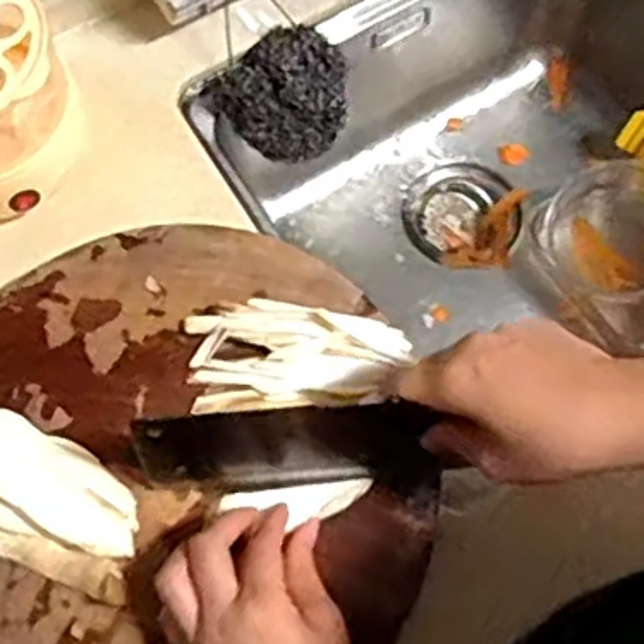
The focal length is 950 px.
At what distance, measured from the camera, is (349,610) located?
0.566m

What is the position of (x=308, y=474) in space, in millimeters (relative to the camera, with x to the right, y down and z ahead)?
(-9, 88, 574)

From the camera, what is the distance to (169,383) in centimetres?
60.3

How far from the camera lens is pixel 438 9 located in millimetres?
881

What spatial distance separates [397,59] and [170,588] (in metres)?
0.573

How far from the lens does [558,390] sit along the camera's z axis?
1.503 feet

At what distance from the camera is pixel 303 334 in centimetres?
59.6

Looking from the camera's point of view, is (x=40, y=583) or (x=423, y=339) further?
(x=423, y=339)

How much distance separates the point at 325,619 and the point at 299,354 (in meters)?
0.154

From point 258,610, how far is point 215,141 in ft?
1.289

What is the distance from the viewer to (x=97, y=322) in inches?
24.34

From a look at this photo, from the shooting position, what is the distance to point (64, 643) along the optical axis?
0.546 meters

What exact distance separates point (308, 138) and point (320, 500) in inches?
11.99

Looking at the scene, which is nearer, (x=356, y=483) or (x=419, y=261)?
(x=356, y=483)

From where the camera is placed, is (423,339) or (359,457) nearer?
(359,457)

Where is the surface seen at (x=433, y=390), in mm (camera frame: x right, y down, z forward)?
(55, 33, 482)

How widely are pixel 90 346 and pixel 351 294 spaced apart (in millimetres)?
171

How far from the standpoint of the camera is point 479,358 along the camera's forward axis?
0.474 metres

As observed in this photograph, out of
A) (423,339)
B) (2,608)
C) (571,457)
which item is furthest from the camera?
(423,339)

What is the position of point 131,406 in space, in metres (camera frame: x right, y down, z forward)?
(-0.119, 0.051, 0.600)

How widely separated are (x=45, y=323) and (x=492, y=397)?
0.304m

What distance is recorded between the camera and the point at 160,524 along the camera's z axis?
57.1 cm

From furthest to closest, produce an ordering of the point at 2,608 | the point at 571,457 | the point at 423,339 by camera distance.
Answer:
the point at 423,339 > the point at 2,608 > the point at 571,457
